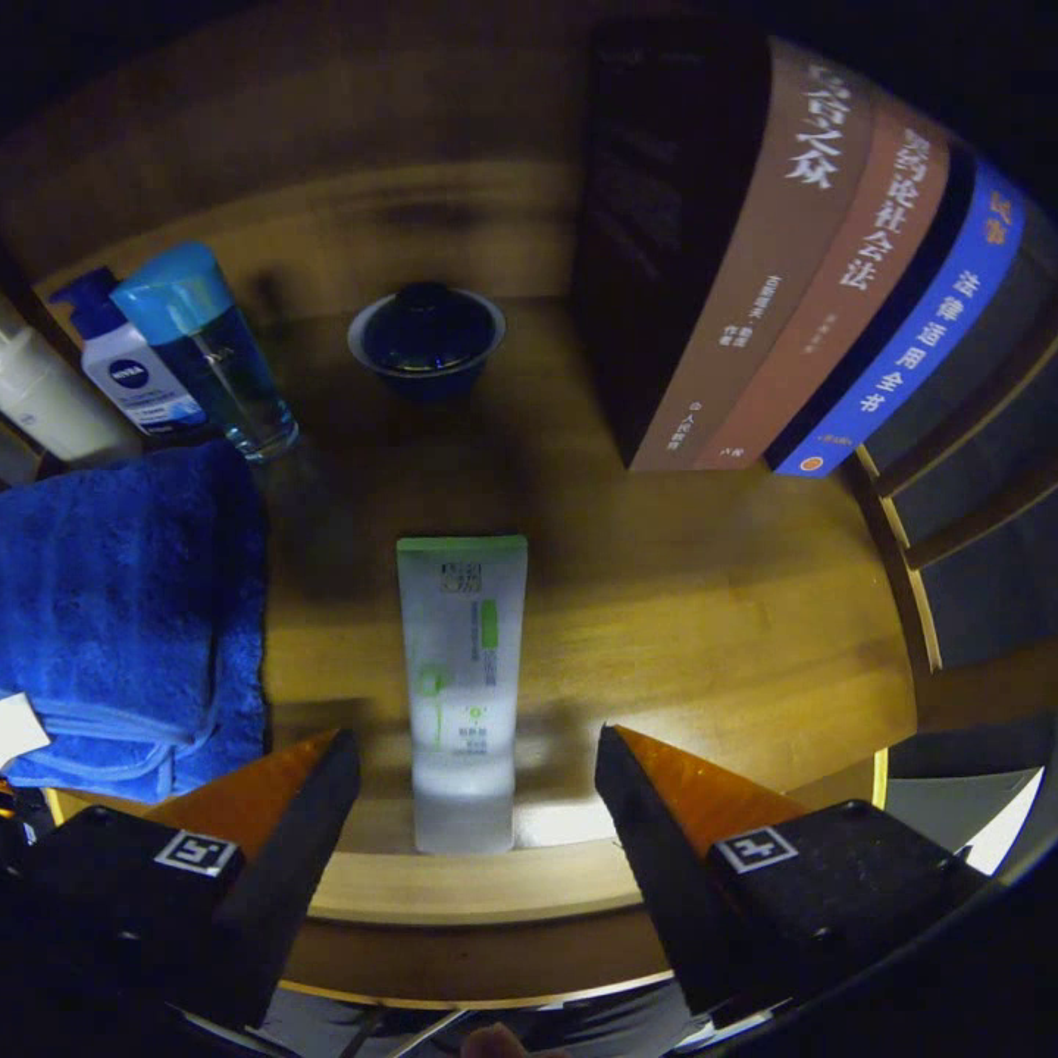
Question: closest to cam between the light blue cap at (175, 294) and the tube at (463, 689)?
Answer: the light blue cap

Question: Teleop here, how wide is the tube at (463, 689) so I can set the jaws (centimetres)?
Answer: about 4.4 centimetres

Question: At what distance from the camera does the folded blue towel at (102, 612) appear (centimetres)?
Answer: about 13.8 centimetres

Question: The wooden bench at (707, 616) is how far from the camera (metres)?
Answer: about 0.200 metres

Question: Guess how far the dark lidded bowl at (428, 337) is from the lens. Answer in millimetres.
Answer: about 205 millimetres

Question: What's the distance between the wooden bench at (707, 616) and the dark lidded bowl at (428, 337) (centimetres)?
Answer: about 19.6 centimetres

